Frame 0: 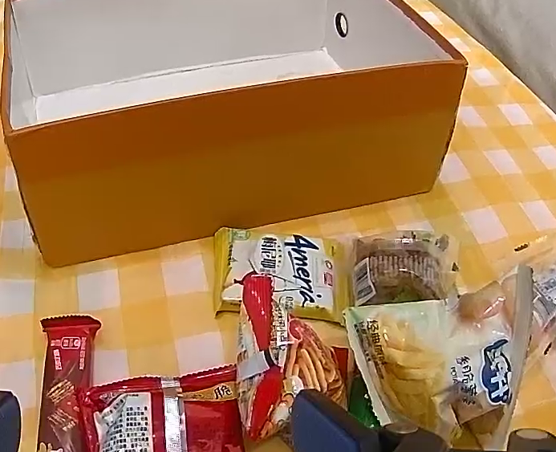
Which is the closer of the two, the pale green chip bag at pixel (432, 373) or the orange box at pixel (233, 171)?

The pale green chip bag.

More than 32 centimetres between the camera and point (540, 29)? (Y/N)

Y.

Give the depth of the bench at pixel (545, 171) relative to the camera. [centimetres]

46.7 centimetres.

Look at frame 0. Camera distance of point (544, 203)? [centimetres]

44.0 centimetres.

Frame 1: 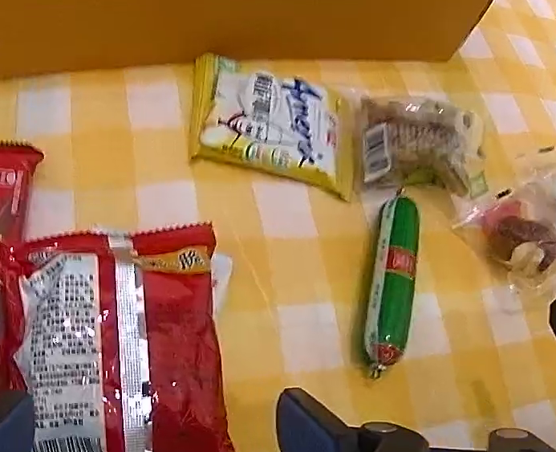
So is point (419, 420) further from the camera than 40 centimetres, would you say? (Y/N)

N.

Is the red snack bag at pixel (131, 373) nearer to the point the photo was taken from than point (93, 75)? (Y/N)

Y.

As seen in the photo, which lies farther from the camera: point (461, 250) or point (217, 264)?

Point (461, 250).

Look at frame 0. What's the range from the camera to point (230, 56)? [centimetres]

53.4 centimetres.

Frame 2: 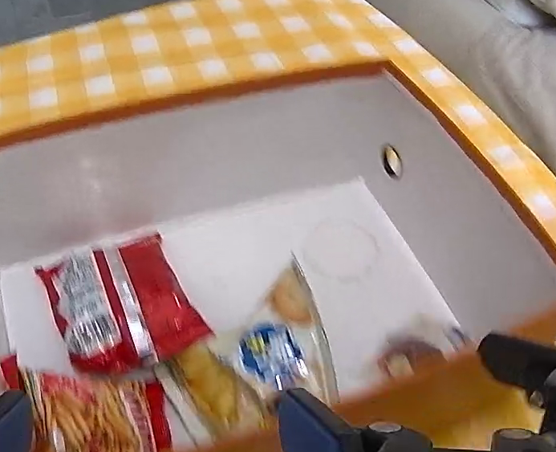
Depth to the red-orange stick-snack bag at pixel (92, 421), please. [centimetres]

25.9 centimetres.

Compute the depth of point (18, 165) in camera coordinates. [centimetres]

32.0 centimetres.

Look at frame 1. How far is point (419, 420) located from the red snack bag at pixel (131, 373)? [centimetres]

13.1 centimetres.

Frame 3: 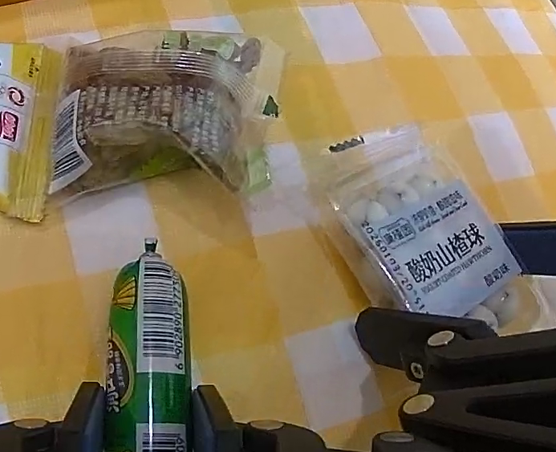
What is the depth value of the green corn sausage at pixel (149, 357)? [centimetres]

13.5 centimetres.

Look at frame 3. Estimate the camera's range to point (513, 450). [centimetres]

9.4 centimetres.

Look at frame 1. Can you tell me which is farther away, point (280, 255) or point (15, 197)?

Point (280, 255).

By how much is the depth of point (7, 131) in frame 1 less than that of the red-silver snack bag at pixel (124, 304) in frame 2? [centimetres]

6.2 centimetres.

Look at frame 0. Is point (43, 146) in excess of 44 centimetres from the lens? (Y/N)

N.

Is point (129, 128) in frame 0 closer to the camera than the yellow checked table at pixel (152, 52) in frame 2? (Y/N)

Y.

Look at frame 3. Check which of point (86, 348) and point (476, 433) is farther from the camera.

Point (86, 348).

